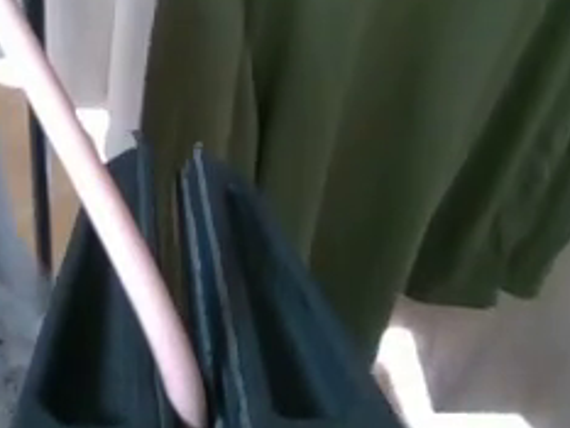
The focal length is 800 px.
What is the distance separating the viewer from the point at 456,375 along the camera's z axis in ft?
3.698

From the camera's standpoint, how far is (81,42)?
113.1cm

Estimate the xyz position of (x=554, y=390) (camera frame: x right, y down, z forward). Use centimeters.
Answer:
(31.3, 21.2, 104.6)

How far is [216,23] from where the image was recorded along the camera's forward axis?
0.421 m

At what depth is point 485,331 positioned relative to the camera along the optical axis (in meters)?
1.042

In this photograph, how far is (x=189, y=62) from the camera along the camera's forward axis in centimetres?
43.9

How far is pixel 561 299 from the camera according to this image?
0.948 m

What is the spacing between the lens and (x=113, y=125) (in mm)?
1221

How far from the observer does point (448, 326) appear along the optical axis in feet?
3.548

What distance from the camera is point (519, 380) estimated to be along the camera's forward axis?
1.068 meters
